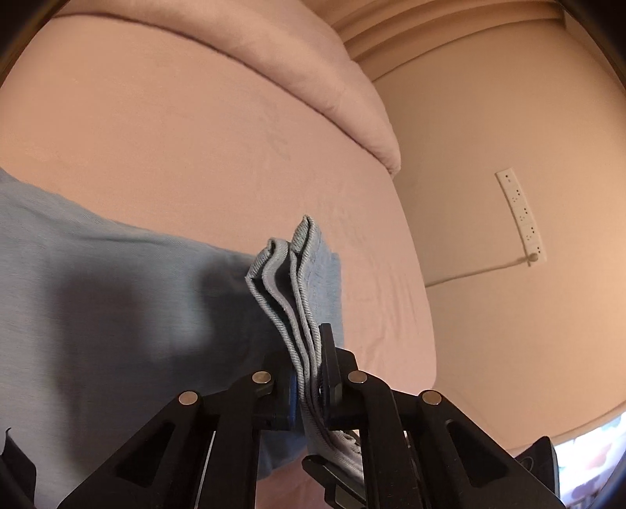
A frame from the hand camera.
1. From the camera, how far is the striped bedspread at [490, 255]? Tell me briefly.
I can't tell, because I don't see any striped bedspread.
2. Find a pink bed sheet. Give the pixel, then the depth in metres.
[195, 137], 0.198 m
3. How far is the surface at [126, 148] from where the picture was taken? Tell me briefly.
Somewhere near 0.139 m.
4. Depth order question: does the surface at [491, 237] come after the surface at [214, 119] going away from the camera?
Yes.
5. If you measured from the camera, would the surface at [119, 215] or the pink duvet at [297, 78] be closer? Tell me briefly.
The surface at [119, 215] is the nearer one.
